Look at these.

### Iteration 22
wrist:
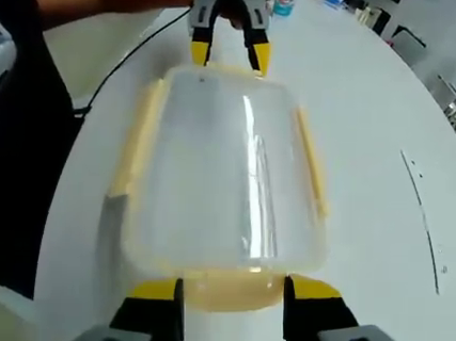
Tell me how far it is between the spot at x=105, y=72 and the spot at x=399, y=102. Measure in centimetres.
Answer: 186.4
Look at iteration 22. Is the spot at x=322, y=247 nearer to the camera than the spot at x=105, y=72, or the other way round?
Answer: spot at x=322, y=247

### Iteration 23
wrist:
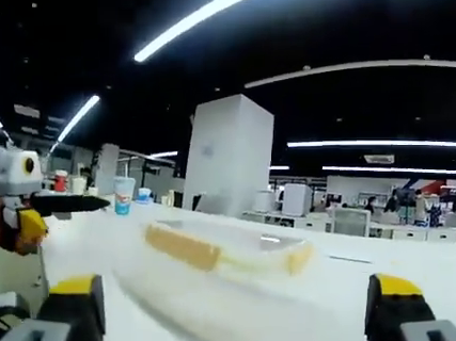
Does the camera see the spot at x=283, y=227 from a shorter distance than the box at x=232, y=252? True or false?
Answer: false
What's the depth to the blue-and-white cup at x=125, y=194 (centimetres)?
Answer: 87.1
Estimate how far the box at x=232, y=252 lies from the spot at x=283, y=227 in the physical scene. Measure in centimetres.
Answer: 106.5
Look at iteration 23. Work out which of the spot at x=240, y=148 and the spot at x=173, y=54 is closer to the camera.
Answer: spot at x=173, y=54
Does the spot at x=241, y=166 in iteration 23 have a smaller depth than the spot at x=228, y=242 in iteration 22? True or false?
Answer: false
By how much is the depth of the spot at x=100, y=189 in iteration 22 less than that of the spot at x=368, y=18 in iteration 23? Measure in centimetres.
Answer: 142.8
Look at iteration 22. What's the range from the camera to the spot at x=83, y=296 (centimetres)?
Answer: 16.0
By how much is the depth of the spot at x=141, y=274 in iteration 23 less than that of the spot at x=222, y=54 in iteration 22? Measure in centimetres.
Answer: 14.1
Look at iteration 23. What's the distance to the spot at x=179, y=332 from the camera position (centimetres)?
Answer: 15.1
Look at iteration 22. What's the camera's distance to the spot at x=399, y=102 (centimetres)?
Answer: 50.0
